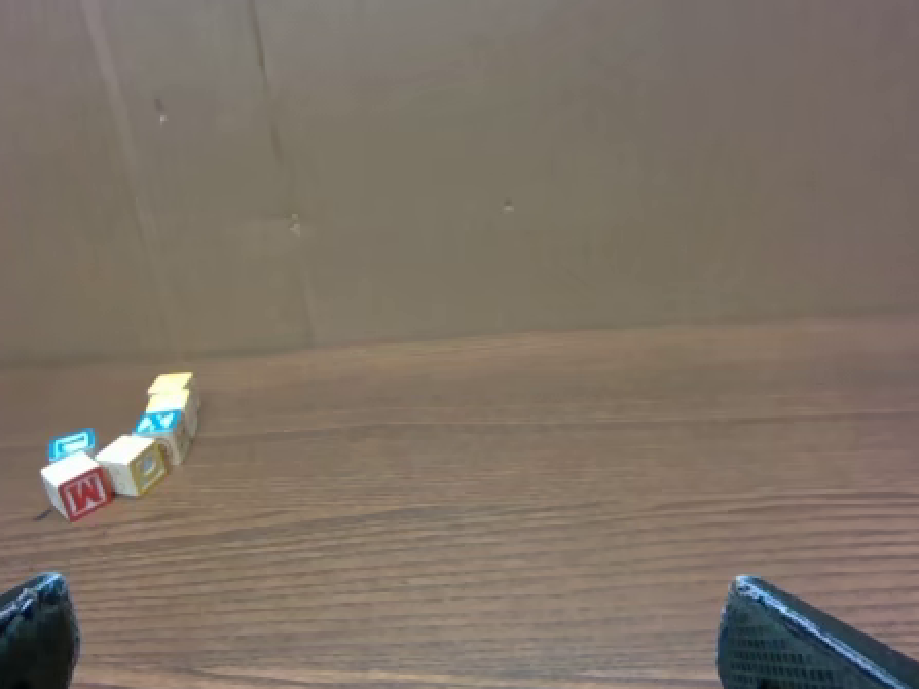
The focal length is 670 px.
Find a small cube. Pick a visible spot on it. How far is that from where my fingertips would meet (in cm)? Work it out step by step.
Where the fingertips would meet: at (391, 612), depth ≈ 9.5 cm
Small cube: at (77, 482), depth ≈ 43.7 cm
Ahead = object depth − fingertip depth = 43.7 − 9.5 = 34.2 cm
Right of the fingertips ≈ -20.7 cm
Down from the fingertips ≈ 4.1 cm
Straight-line distance = √(ahead² + right² + down²) = √(34.2² + (-20.7)² + 4.1²) = 40.2 cm
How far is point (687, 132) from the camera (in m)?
0.531
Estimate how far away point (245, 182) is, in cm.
59.4
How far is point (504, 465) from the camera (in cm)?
43.7
